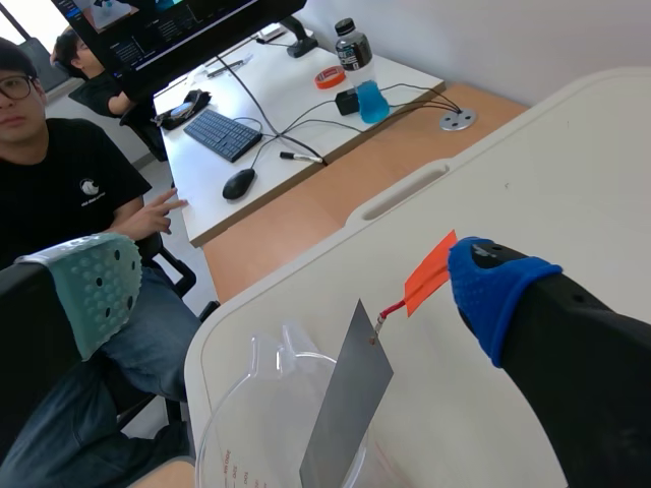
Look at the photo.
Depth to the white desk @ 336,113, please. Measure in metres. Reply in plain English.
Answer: The white desk @ 336,113 is at a depth of 1.013 m.
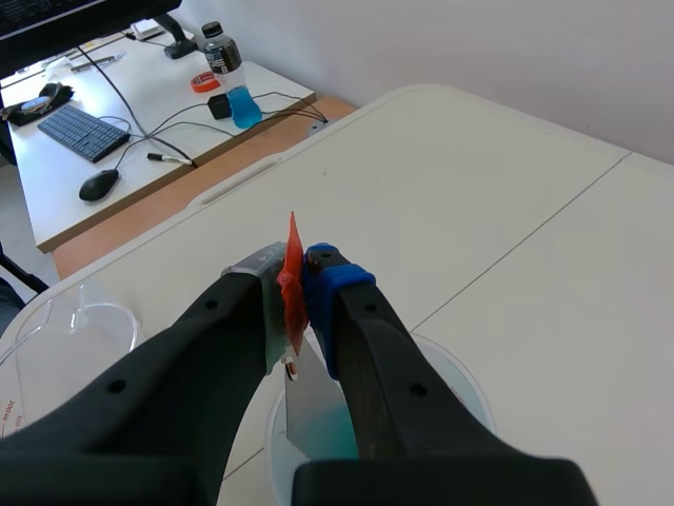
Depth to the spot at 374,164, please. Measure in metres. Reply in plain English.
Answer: The spot at 374,164 is at a depth of 0.432 m.
